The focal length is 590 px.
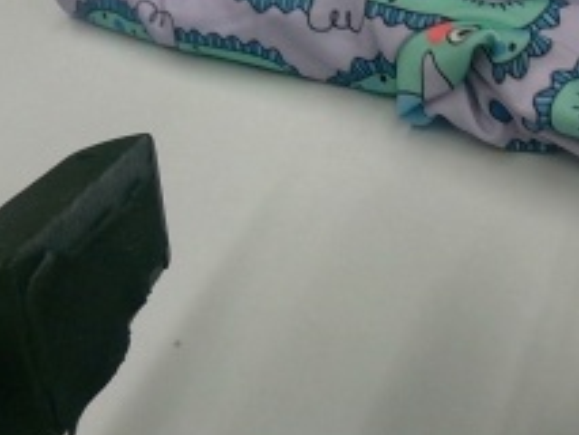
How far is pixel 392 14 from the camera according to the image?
17.2 cm

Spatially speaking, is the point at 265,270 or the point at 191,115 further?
the point at 191,115

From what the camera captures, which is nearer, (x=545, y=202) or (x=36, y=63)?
(x=545, y=202)

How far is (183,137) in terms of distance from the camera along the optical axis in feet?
0.686

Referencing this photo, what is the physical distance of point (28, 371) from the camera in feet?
0.233

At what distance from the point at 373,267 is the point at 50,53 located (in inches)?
7.27

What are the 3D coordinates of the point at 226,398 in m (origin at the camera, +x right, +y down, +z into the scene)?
(-0.014, 0.043, 0.146)

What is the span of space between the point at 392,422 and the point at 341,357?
2.0 centimetres

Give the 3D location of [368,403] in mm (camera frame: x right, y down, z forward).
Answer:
(18, 42, 136)

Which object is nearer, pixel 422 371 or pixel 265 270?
pixel 422 371

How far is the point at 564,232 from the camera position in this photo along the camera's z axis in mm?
147

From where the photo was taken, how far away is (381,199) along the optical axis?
0.557ft

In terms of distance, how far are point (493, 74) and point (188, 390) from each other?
0.371ft

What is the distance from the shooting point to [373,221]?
16.6 centimetres

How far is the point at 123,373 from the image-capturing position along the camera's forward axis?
0.158 meters

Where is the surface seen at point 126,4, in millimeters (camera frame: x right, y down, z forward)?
(-64, -85, 241)

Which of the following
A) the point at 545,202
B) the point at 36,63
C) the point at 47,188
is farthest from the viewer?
the point at 36,63

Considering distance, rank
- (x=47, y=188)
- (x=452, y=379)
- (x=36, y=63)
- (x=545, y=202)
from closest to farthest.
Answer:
(x=47, y=188) < (x=452, y=379) < (x=545, y=202) < (x=36, y=63)

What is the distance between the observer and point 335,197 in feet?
0.574

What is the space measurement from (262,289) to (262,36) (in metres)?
0.092

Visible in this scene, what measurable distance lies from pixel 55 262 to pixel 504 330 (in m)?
0.102

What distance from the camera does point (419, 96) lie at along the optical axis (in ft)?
0.556
